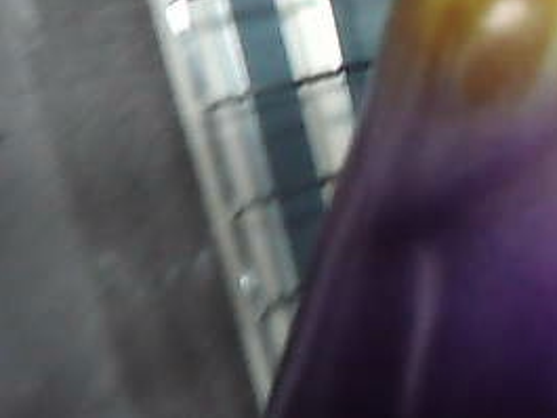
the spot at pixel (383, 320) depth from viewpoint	86 millimeters
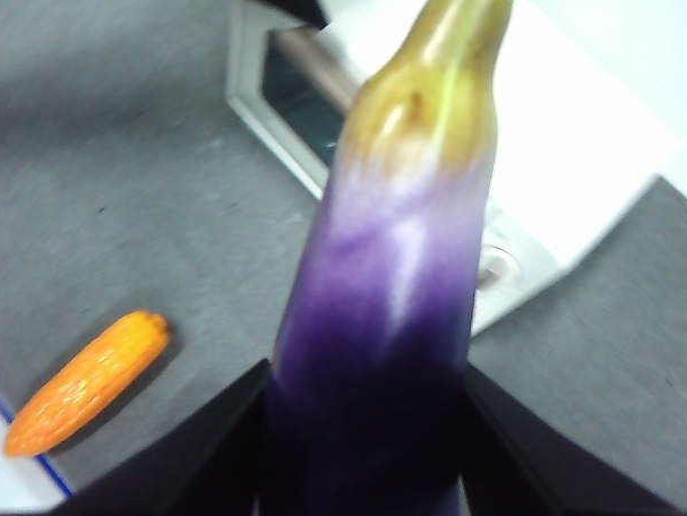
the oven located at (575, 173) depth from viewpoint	387 millimeters
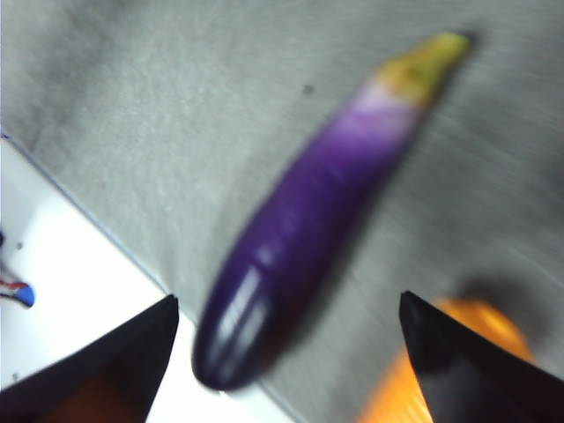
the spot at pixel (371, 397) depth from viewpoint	201 millimeters
